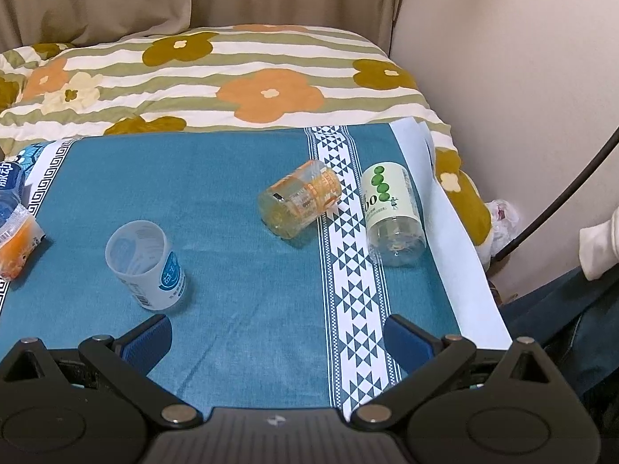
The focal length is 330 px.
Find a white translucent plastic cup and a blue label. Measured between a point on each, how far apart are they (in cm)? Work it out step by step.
White translucent plastic cup: at (140, 257), depth ≈ 29.8 cm
Blue label: at (170, 275), depth ≈ 28.6 cm
Offset across the image ≈ 3.8 cm
Depth offset = 29.8 − 28.6 = 1.2 cm
Total distance = √(offset across the image² + depth offset²) = √(3.8² + 1.2²) = 4.0 cm
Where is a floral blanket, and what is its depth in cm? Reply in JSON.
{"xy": [246, 77], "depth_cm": 89.8}
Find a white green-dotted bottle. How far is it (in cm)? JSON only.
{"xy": [394, 231], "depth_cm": 32.4}
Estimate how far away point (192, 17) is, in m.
1.179
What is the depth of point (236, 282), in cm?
34.0
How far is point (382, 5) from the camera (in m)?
1.122
